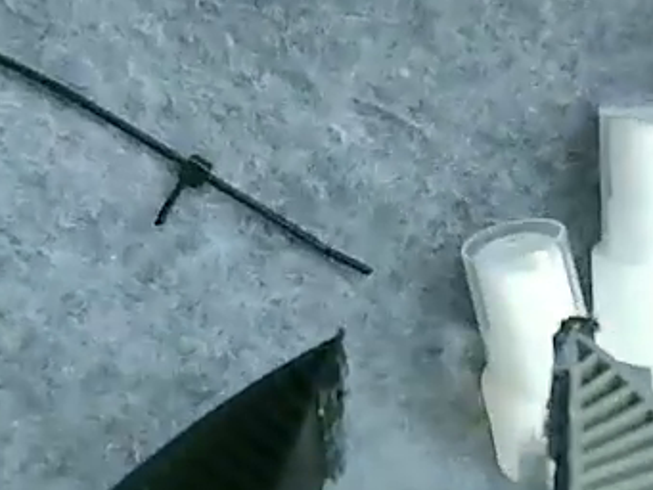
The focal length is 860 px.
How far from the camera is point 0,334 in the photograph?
0.16 meters

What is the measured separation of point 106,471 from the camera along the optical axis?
0.555ft

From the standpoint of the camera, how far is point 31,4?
14.2cm

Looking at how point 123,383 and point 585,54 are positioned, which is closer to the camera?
point 585,54

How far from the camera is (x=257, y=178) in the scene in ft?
0.49

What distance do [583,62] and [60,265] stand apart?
0.10 metres

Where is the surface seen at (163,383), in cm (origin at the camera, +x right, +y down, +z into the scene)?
(-3.0, 2.6, 16.2)

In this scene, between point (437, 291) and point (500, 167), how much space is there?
25 mm

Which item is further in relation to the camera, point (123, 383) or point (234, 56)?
point (123, 383)

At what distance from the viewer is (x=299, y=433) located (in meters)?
0.11

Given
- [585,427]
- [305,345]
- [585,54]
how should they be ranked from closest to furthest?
[585,427] → [585,54] → [305,345]

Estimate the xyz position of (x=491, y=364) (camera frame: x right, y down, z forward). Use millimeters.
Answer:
(28, 21, 148)

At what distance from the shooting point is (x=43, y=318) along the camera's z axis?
0.524 feet

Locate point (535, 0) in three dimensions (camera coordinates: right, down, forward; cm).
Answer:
(3.3, -3.9, 13.6)

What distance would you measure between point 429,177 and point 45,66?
0.07 metres

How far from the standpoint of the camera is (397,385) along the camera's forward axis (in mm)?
159

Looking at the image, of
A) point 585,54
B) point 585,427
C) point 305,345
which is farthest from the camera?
point 305,345

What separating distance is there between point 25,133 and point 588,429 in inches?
4.02

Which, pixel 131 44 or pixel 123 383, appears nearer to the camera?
pixel 131 44

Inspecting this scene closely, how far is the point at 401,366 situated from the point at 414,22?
61 mm

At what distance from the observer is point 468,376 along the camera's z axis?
157 millimetres

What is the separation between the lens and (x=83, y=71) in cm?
14.5

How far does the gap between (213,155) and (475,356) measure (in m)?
0.06
